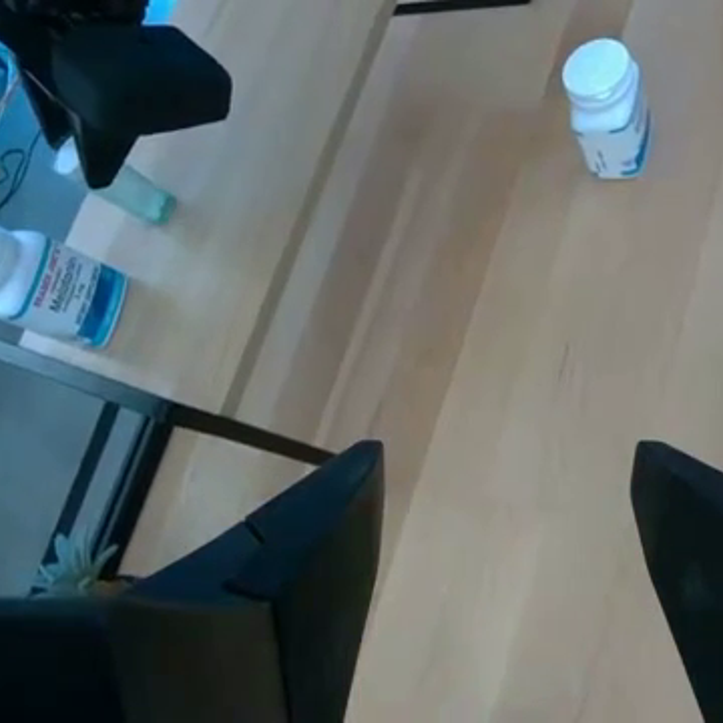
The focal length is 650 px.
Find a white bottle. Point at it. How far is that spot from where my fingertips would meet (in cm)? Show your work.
Where the fingertips would meet: pixel (508, 481), depth ≈ 11.0 cm
White bottle: pixel (599, 71), depth ≈ 37.3 cm
Ahead = object depth - fingertip depth = 37.3 - 11.0 = 26.3 cm
Right of the fingertips ≈ 7.7 cm
Down from the fingertips ≈ -19.0 cm
Total distance = √(ahead² + right² + down²) = √(26.3² + 7.7² + (-19.0)²) = 33.3 cm
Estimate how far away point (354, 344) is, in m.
0.50
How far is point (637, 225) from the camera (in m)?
0.43
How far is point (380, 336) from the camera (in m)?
0.49
